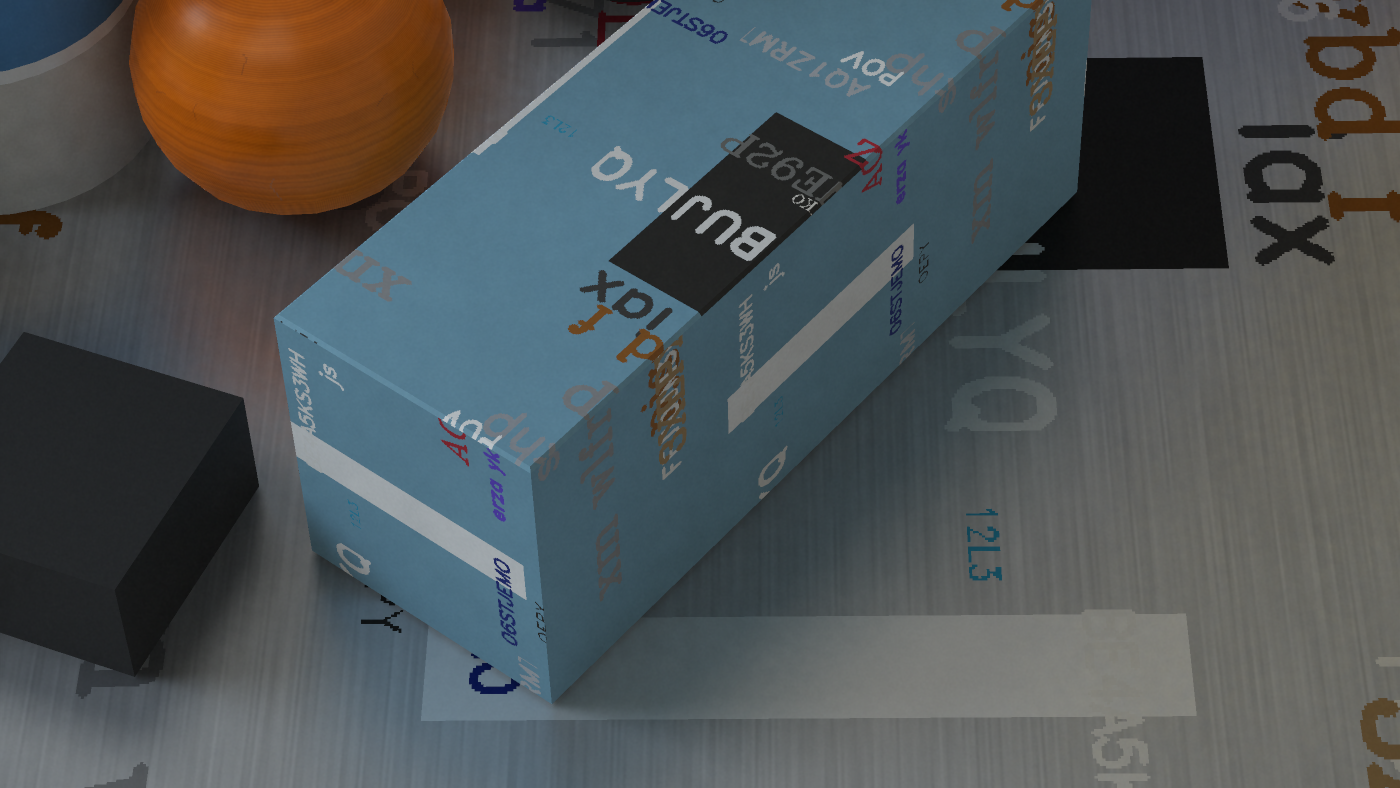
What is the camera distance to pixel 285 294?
0.806 metres

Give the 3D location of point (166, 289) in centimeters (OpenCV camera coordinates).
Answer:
(-12.2, -2.4, 80.8)

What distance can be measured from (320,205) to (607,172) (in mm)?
102

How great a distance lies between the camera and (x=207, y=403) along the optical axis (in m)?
0.745

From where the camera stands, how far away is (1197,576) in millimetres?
743

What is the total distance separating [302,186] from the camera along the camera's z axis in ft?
2.593

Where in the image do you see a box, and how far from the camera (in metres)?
[663, 300], 0.699 metres

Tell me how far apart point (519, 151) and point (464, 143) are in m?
0.111

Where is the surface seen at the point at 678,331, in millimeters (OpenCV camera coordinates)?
(-4, -12, 694)

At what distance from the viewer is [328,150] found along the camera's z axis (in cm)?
78.4

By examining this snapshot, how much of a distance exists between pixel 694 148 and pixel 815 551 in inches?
3.58

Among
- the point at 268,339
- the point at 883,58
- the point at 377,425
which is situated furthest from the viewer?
the point at 268,339

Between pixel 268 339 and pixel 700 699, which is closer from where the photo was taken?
pixel 700 699

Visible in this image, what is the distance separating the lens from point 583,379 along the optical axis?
686 mm

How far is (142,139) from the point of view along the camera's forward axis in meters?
0.839

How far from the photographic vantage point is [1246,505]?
2.481 feet

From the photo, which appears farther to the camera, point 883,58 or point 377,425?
point 883,58

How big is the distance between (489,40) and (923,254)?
0.488 feet
